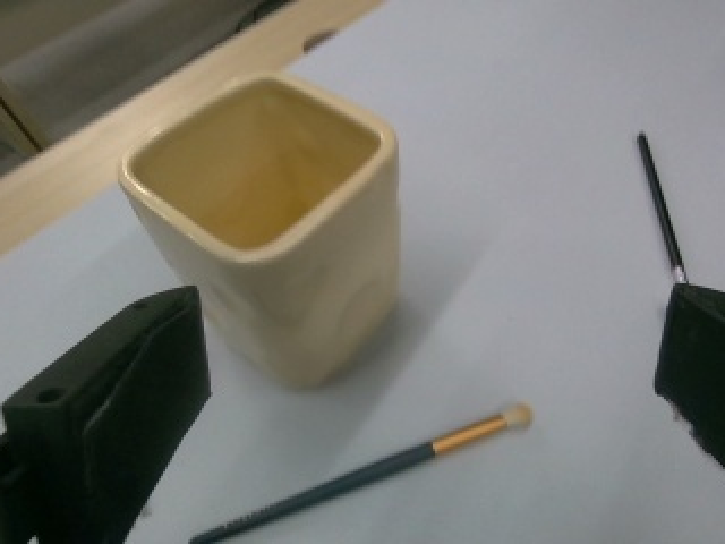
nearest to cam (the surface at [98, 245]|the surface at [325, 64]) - the surface at [98, 245]
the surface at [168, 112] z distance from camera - 41 centimetres
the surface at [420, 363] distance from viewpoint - 24 centimetres
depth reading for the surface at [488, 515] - 20 centimetres
